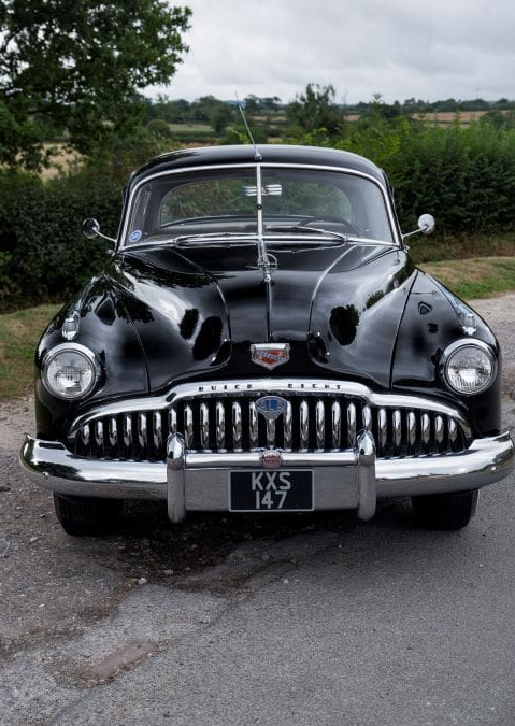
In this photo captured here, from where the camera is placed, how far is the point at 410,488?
3892 mm

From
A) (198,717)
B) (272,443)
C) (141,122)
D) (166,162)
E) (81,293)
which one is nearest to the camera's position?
(198,717)

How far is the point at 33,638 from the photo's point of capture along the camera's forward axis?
11.7ft

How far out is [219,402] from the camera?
12.7ft

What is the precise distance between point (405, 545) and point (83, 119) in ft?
39.5

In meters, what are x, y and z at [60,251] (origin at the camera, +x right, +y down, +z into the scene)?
(-2.57, -1.46, 13.09)

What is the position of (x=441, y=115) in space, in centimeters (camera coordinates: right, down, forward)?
(357, -481, 1940)

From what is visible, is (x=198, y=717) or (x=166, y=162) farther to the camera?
(x=166, y=162)

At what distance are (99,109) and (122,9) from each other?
1514 millimetres

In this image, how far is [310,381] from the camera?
3.89 meters

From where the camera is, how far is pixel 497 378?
416 cm

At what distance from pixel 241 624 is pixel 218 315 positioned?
1.25m

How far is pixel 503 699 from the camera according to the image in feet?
10.3

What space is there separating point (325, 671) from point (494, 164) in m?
15.8

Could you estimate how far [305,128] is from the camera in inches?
824

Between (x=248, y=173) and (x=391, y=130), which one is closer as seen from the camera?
(x=248, y=173)

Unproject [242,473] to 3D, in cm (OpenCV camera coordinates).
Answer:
(-6, 42, 380)

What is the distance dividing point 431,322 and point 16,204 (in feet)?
31.5

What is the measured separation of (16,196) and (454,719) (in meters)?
11.2

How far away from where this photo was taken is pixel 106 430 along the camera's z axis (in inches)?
156

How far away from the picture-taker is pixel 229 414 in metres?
3.89

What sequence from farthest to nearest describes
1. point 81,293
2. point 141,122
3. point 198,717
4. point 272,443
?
point 141,122
point 81,293
point 272,443
point 198,717
